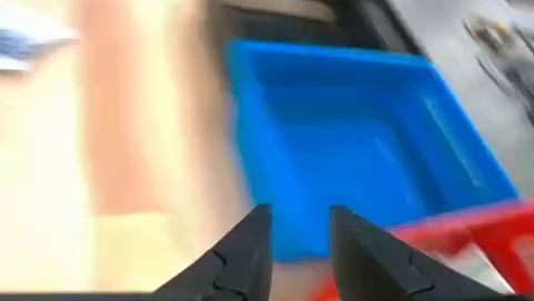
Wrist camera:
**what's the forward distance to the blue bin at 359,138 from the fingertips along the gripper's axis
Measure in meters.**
0.158 m.

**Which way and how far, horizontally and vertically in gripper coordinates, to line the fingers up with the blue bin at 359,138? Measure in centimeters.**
Right by 5.6 cm and down by 2.6 cm.

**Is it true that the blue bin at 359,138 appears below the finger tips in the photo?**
No.

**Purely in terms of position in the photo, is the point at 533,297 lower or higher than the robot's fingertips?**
Lower.

